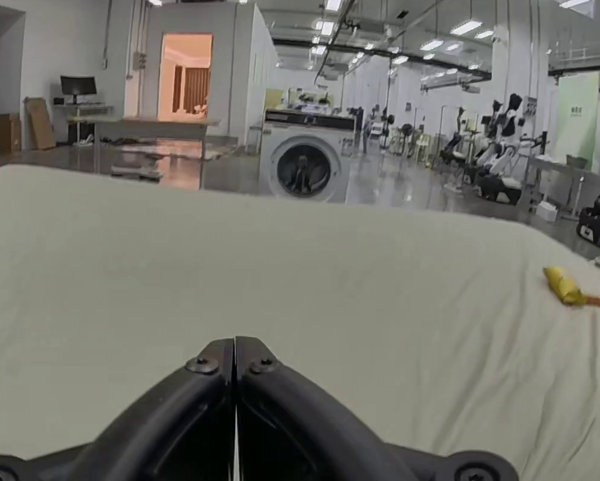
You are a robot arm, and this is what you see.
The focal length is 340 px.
Give the 3D distance separating pixel (468, 235) and pixel (286, 51). Use metres. No need to be exact. Format: JSON
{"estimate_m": 8.5}
Where along the depth axis is pixel (112, 57), counting from the camera, in metres? No need to be exact. Format: JSON
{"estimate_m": 5.3}
Is pixel (286, 51) more distant from the camera than 20 m? Format: JSON
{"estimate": false}
Determine whether pixel (468, 235) is positioned at a distance of less than 0.53 m from the camera. Format: JSON
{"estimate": false}
